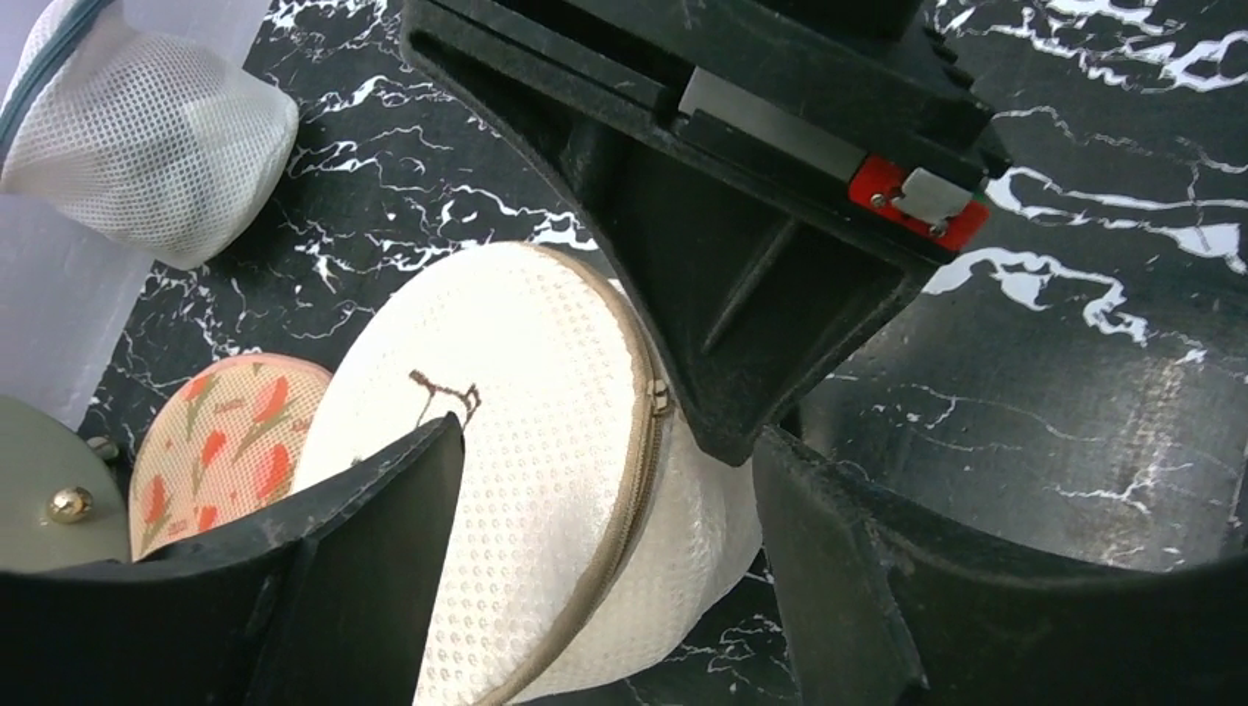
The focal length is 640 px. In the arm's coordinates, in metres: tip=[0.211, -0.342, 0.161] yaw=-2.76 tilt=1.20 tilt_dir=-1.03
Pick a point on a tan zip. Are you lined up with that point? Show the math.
Tan zip: pixel (626, 522)
Going straight down, the gripper lands at: (624, 446)
Offset right in the picture ≈ -0.001 m
Offset up in the picture ≈ -0.019 m
Picture right, in the arm's axes = (cos(yaw), sin(yaw)) = (cos(-2.76), sin(-2.76)) = (-0.928, -0.372)
Picture up, in the arm's axes = (-sin(yaw), cos(yaw)) = (0.372, -0.928)
Move = offset right * picture right + offset up * picture up = -0.001 * (-0.928, -0.372) + (-0.019) * (0.372, -0.928) = (-0.006, 0.018) m
Goal = tip + move = (0.211, -0.342) + (-0.006, 0.018) = (0.205, -0.324) m
Distance to move = sqrt((-0.006)^2 + 0.018^2) = 0.019 m
Lined up (within 0.02 m)? 0.019 < 0.02, so yes
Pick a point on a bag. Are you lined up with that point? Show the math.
Bag: pixel (144, 133)
Going straight down, the gripper lands at: (624, 446)
Offset right in the picture ≈ -0.332 m
Offset up in the picture ≈ 0.216 m
Picture right, in the arm's axes = (cos(yaw), sin(yaw)) = (cos(-2.76), sin(-2.76)) = (-0.928, -0.372)
Picture up, in the arm's axes = (-sin(yaw), cos(yaw)) = (0.372, -0.928)
Move = offset right * picture right + offset up * picture up = -0.332 * (-0.928, -0.372) + 0.216 * (0.372, -0.928) = (0.388, -0.077) m
Goal = tip + move = (0.211, -0.342) + (0.388, -0.077) = (0.599, -0.419) m
Distance to move = sqrt(0.388^2 + (-0.077)^2) = 0.396 m
Lined up (within 0.02 m)? 0.396 >= 0.02, so no
